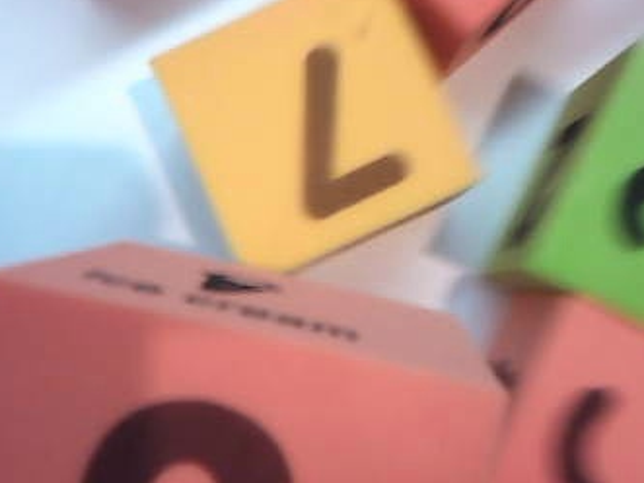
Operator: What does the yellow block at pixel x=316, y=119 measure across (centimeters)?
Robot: approx. 5.0 centimeters
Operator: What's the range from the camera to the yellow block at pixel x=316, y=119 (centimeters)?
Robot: approx. 17.1 centimeters
